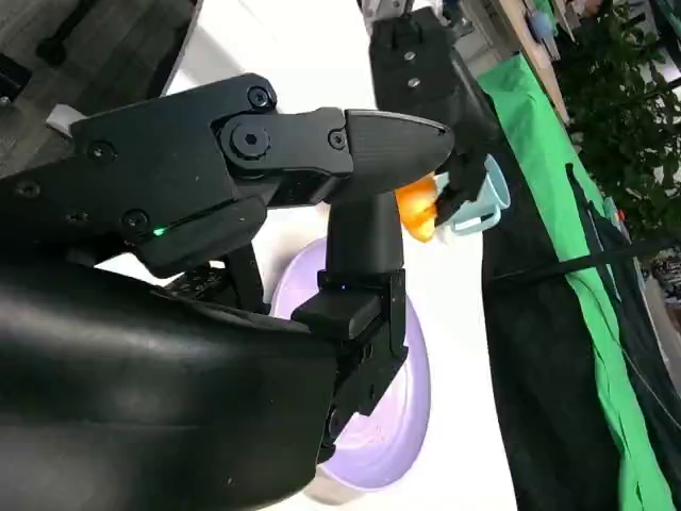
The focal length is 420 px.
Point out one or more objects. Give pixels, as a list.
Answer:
- held roll (417, 208)
- plate (399, 426)

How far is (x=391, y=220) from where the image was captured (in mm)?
110

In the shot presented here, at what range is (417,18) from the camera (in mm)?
233

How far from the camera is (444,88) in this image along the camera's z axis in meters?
0.214

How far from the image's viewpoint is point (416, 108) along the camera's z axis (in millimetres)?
214
